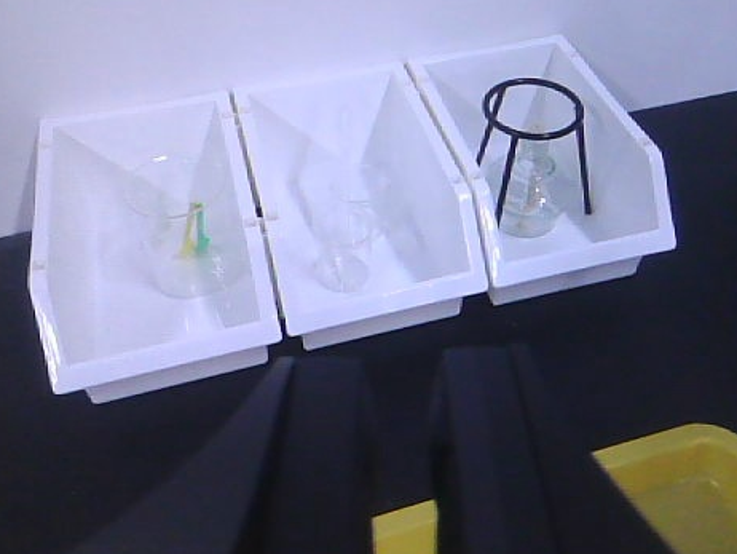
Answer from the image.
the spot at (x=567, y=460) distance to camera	8.7 centimeters.
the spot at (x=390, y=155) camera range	72.0 centimeters.
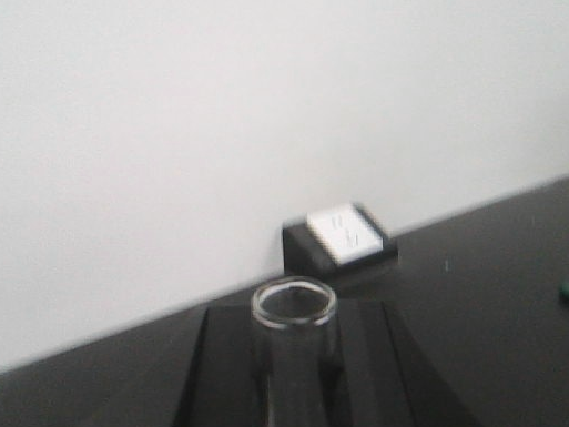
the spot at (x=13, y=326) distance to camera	59.3 centimeters.
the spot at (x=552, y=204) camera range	101.1 centimeters.
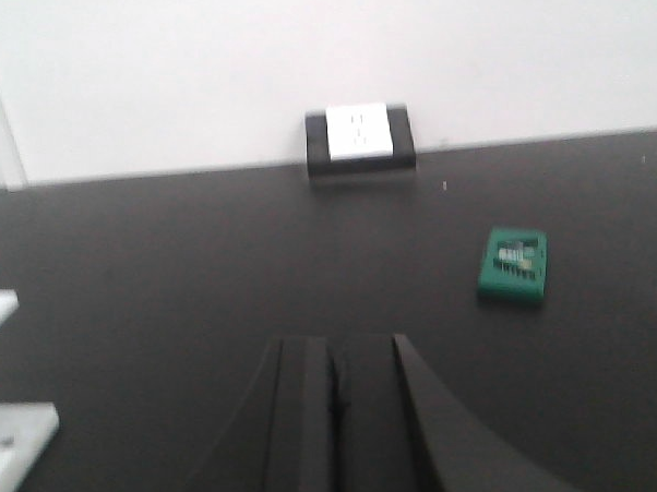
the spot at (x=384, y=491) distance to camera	7.6 centimeters.
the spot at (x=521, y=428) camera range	32.2 centimeters.
